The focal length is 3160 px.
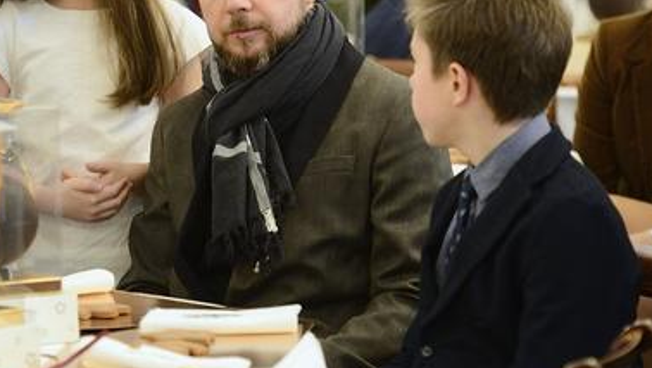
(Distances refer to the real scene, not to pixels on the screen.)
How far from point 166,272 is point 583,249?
5.04ft

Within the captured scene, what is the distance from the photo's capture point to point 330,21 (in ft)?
19.7

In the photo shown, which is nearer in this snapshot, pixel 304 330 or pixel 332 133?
pixel 304 330

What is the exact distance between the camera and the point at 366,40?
10713 mm

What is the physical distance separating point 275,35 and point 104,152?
94cm

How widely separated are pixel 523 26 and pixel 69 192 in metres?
1.59

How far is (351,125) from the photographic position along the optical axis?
5.85 metres

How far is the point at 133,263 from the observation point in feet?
20.7

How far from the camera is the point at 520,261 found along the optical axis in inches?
193

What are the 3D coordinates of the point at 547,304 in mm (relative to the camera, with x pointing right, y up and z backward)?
(335, -182, -4788)

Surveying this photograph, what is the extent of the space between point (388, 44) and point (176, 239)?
14.8 feet

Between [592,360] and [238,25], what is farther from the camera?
[238,25]

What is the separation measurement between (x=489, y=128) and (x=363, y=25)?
5141 millimetres

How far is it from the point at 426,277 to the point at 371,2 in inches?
394

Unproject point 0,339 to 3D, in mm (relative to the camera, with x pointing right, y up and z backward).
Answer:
(-436, -208, -4233)

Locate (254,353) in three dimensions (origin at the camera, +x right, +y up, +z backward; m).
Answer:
(-0.10, -0.24, -4.54)

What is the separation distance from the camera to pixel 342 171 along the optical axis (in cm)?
582

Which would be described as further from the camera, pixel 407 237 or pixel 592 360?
pixel 407 237

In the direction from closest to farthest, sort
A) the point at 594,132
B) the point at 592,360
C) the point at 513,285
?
the point at 592,360 → the point at 513,285 → the point at 594,132

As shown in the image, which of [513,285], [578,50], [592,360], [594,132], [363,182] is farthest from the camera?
[578,50]

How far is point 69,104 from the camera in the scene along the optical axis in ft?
22.1

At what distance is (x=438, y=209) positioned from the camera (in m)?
5.25

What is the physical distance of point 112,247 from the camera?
6.57m
